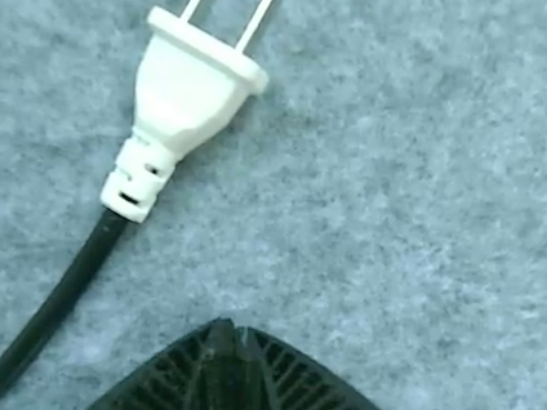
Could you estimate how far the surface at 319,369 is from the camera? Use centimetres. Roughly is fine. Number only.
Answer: 10
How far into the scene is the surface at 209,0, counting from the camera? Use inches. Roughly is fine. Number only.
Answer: 5
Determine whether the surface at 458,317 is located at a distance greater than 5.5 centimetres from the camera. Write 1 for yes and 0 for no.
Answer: 1
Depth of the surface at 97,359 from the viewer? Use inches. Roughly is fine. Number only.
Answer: 5
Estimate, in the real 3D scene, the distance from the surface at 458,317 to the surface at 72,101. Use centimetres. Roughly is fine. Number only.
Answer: 9
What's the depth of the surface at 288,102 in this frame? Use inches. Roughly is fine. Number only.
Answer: 5
